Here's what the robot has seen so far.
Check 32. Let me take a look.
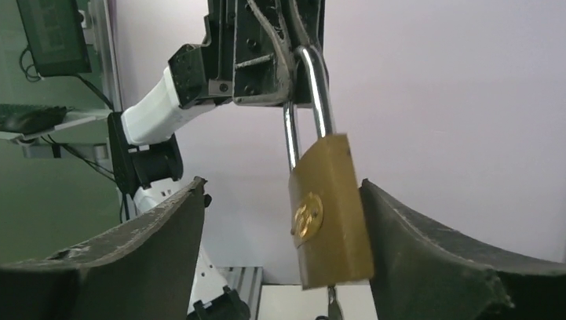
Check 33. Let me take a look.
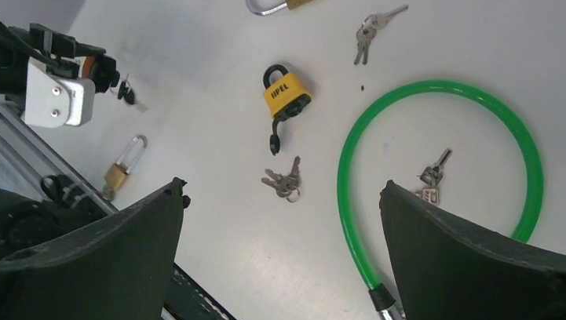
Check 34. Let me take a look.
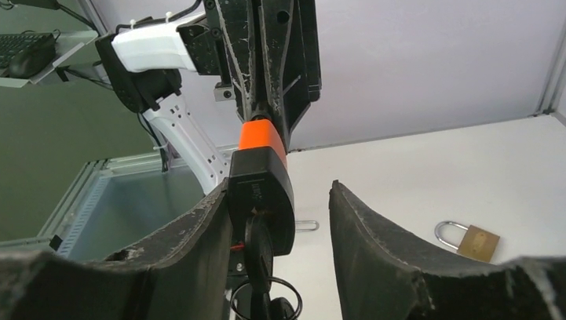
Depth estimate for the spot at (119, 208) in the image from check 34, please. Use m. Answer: The spot at (119, 208) in the image from check 34 lies at roughly 0.861 metres from the camera.
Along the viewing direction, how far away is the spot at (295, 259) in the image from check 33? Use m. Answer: The distance from the camera to the spot at (295, 259) in the image from check 33 is 0.379 metres.
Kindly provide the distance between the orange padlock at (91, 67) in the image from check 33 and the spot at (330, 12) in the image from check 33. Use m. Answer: In the real scene, the orange padlock at (91, 67) in the image from check 33 and the spot at (330, 12) in the image from check 33 are separated by 0.300 metres, point to point.
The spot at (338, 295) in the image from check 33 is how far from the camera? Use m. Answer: The camera sees the spot at (338, 295) in the image from check 33 at a depth of 0.360 metres.
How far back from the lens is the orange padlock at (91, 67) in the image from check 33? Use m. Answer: The estimated depth of the orange padlock at (91, 67) in the image from check 33 from the camera is 0.415 metres.
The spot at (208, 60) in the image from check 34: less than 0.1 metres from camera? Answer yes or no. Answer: no
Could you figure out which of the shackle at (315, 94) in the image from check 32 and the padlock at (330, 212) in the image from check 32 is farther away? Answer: Checking the shackle at (315, 94) in the image from check 32 against the padlock at (330, 212) in the image from check 32, the farther from the camera turns out to be the shackle.
